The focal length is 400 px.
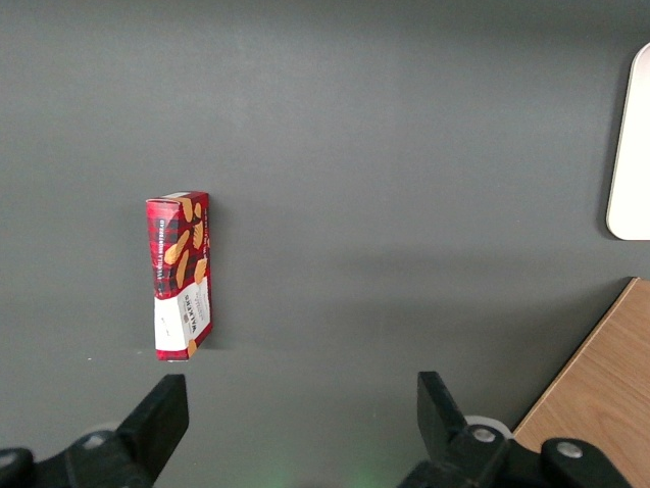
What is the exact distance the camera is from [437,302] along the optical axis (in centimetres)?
57.1

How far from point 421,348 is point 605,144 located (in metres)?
0.374

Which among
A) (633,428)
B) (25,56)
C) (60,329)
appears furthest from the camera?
(60,329)

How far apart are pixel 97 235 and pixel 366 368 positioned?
0.426m

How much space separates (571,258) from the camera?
0.557 metres

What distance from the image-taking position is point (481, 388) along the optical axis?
607mm

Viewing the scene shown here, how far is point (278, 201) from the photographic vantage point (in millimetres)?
534

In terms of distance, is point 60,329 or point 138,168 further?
point 60,329

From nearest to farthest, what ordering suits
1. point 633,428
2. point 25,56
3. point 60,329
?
1. point 633,428
2. point 25,56
3. point 60,329

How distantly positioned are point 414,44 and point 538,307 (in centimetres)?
40.3

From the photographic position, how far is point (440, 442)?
10.9 cm

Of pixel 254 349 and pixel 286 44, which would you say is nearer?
pixel 286 44

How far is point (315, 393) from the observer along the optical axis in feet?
1.983

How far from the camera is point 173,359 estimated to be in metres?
0.520

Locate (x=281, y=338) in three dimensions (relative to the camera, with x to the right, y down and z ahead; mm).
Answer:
(-64, 139, 580)

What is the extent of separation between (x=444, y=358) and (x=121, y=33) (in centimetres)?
62.0

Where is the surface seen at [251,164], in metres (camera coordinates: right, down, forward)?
(-0.096, -0.104, 0.522)

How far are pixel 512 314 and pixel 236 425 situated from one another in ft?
1.488

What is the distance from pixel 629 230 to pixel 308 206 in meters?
0.446

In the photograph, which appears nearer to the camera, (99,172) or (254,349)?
(99,172)

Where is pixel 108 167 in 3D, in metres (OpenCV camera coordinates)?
(-0.284, -0.100, 0.520)

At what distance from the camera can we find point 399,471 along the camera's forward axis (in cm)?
67.3

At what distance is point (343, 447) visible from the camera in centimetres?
63.0
